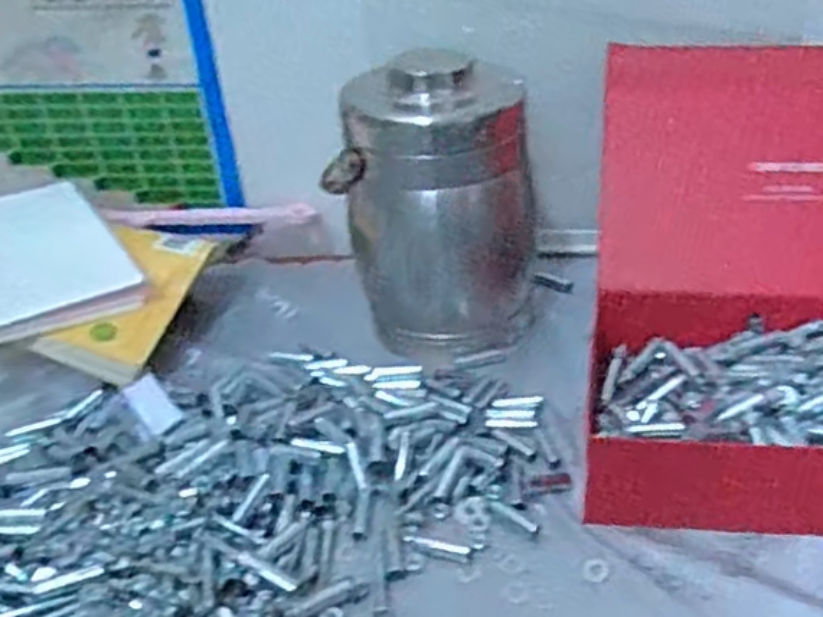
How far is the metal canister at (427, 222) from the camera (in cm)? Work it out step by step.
Endpoints: (427, 49), (427, 357)
Physical size ≈ 25.7 cm
Apparent size = 357 − 49 = 308 px
Focal length ≈ 840 px
Depth = focal length × physical size ÷ apparent size = 840 × 25.7 ÷ 308 = 70.1 cm
